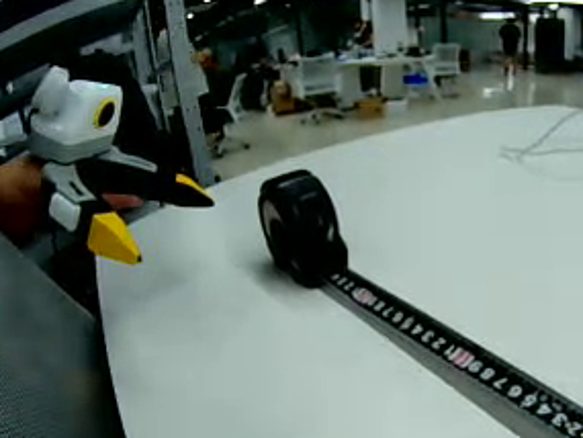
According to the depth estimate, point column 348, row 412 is twenty-two centimetres from the camera.
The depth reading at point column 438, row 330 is twenty-five centimetres.
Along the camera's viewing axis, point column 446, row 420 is nineteen centimetres out.
